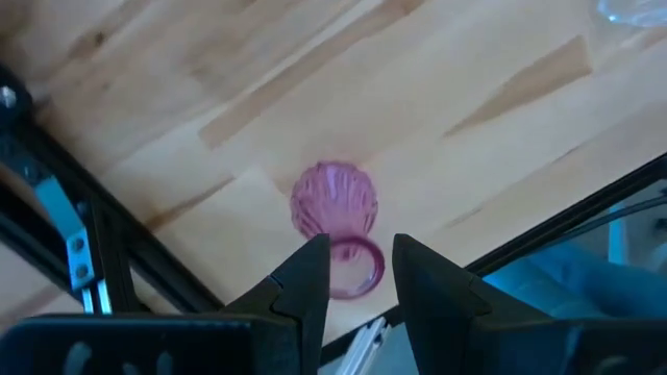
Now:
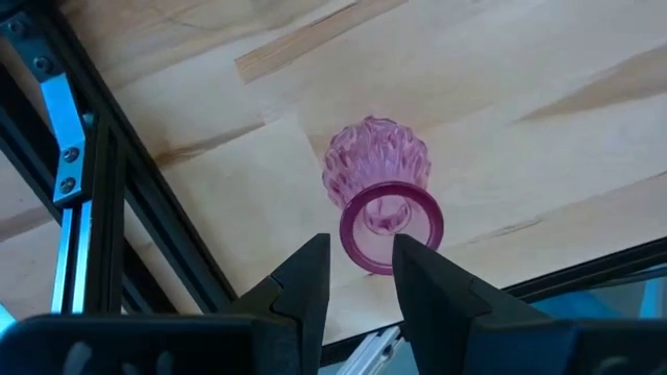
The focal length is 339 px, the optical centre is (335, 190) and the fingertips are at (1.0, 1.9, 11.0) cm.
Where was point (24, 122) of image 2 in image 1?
[24, 221]
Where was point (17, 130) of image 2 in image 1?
[20, 230]
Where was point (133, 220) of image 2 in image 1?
[137, 278]
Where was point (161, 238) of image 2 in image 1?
[166, 289]
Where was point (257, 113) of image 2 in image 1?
[226, 171]
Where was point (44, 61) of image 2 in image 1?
[33, 169]
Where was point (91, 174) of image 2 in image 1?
[98, 256]
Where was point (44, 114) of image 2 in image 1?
[42, 212]
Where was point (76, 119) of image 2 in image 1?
[73, 212]
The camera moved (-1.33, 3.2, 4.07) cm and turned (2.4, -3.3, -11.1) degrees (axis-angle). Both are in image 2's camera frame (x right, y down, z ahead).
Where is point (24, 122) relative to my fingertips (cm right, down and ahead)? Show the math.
Match in image 1: (24, 221)
Lens distortion: small
With the camera's turn undone = (24, 221) rotated by (-2.4, 3.3, 11.1) degrees = (56, 178)
Disparity in y = 178 - 122 = 56 px
Pixels from centre = 178 - 190 = -12 px
Depth = (focal length * move down - pixels from centre * move ahead) / disparity = (339 * 3.2 - (-12) * 4.07) / 56 = (1084.8 - (-48.84)) / 56 = 1133.64 / 56 = 20.2 cm
Right of the camera ~ -18.8 cm
Down from the camera ~ -4.1 cm
Offset = (right, down, depth) - fingertips = (-18.8, -4.1, 20.2) - (1.0, 1.9, 11.0) = (-19.8, -6.0, 9.2) cm
Between the fingers? no
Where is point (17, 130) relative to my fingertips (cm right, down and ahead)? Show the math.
Match in image 1: (20, 230)
Lens distortion: small
With the camera's turn undone = (20, 230) rotated by (-2.4, 3.3, 11.1) degrees = (51, 185)
Disparity in y = 185 - 130 = 55 px
Pixels from centre = 185 - 190 = -5 px
Depth = (focal length * move down - pixels from centre * move ahead) / disparity = (339 * 3.2 - (-5) * 4.07) / 55 = (1084.8 - (-20.35)) / 55 = 1105.15 / 55 = 20.1 cm
Right of the camera ~ -19.1 cm
Down from the camera ~ -3.6 cm
Offset = (right, down, depth) - fingertips = (-19.1, -3.6, 20.1) - (1.0, 1.9, 11.0) = (-20.1, -5.5, 9.1) cm
Between the fingers? no
